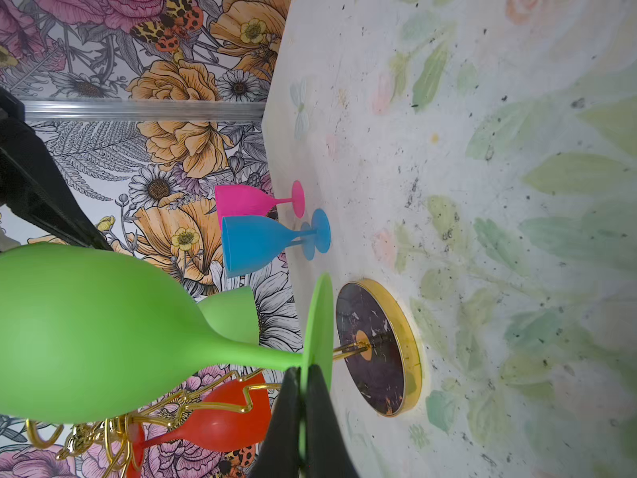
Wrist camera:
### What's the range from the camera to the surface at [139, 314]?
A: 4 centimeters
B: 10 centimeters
B

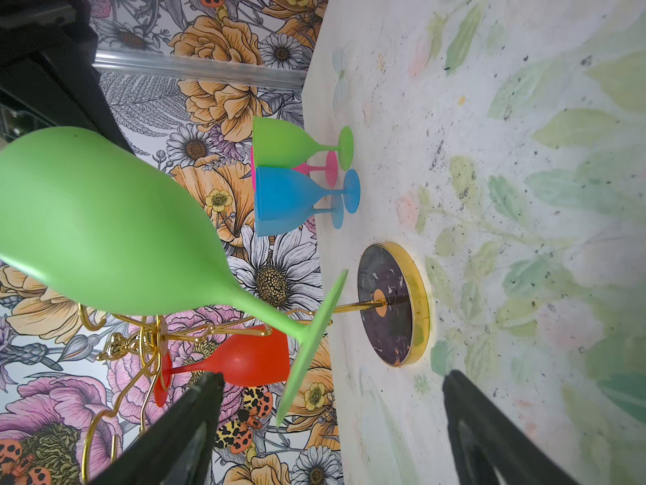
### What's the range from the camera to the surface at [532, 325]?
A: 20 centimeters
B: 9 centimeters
A

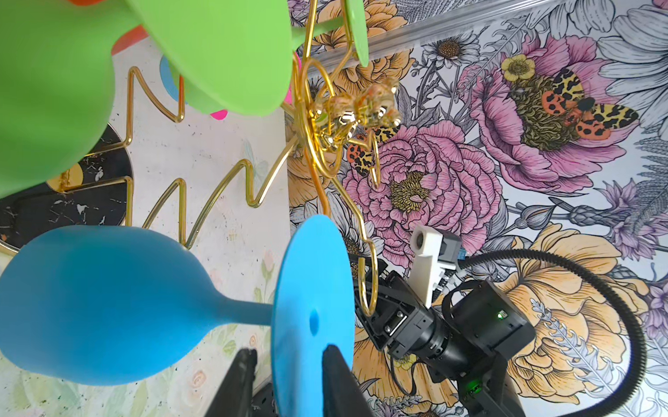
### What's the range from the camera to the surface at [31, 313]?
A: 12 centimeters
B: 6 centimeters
A

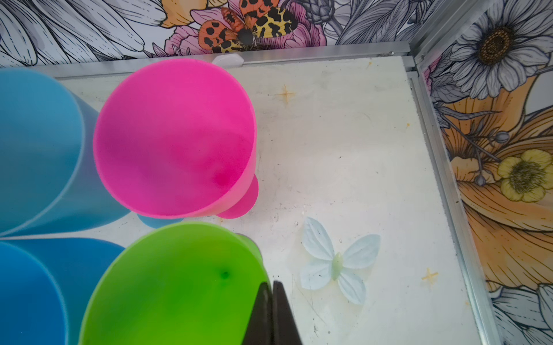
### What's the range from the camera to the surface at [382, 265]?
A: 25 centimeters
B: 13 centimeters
A

